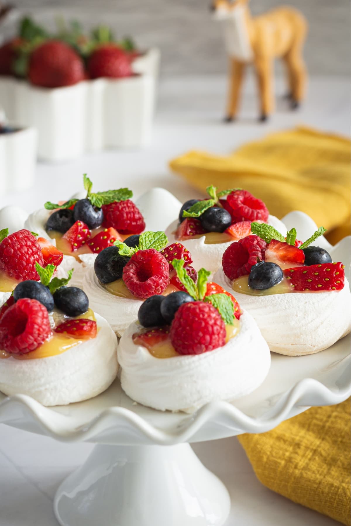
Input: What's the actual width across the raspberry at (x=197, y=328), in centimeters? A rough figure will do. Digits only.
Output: 2
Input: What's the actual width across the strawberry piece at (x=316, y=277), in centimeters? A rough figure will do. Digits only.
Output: 1
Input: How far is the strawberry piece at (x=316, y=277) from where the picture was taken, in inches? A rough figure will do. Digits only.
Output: 17
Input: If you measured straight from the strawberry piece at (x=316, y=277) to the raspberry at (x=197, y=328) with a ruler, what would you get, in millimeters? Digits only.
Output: 74
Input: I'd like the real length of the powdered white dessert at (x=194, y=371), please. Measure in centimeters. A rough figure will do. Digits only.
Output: 6
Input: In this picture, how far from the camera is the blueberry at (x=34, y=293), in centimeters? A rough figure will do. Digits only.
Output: 40
